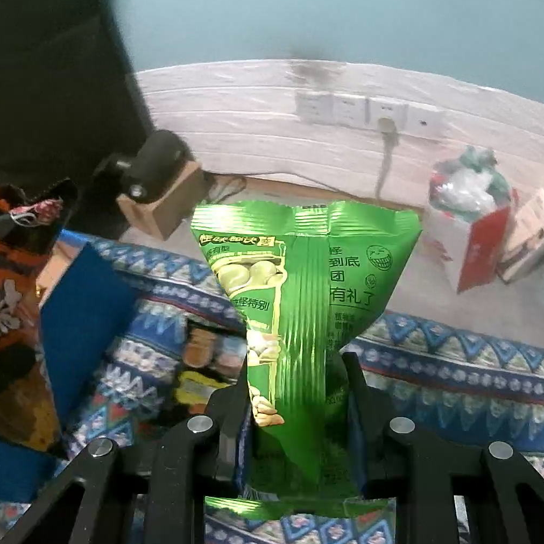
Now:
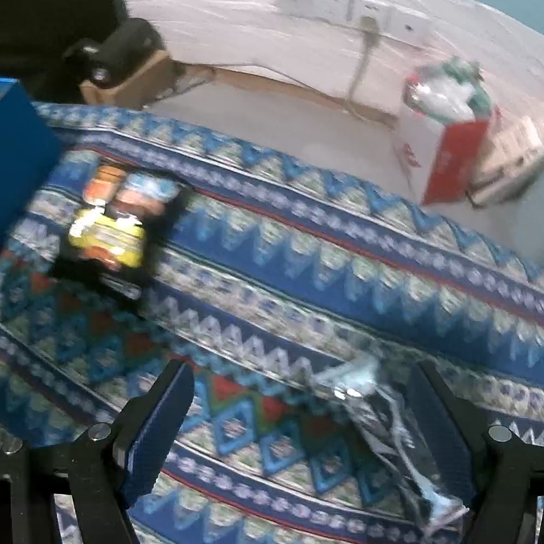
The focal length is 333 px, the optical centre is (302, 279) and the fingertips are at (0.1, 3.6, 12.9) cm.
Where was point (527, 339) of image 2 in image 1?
out of view
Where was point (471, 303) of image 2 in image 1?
[513, 406]
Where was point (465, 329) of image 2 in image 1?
[510, 427]
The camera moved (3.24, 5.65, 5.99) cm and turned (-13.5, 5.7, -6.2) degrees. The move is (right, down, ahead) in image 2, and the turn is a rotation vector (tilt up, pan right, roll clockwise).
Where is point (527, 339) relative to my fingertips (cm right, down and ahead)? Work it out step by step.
Same point in image 1: out of view, so can't triangulate
Depth by eye ≈ 22.5 cm
Right of the camera ≈ 18.6 cm
Down from the camera ≈ 4.9 cm
From the fingertips = (right, down, depth) - fingertips = (18.6, 4.9, 22.5) - (0.1, 3.6, 12.9) = (18.5, 1.3, 9.6) cm
Between the fingers? no
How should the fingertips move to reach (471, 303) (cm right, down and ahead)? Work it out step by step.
Same point in image 1: (513, 406)
Lens distortion: too large to triangulate
Depth by eye ≈ 23.0 cm
Right of the camera ≈ 12.9 cm
Down from the camera ≈ 1.9 cm
From the fingertips = (right, down, depth) - fingertips = (12.9, 1.9, 23.0) - (0.1, 3.6, 12.9) = (12.8, -1.7, 10.1) cm
Between the fingers? no
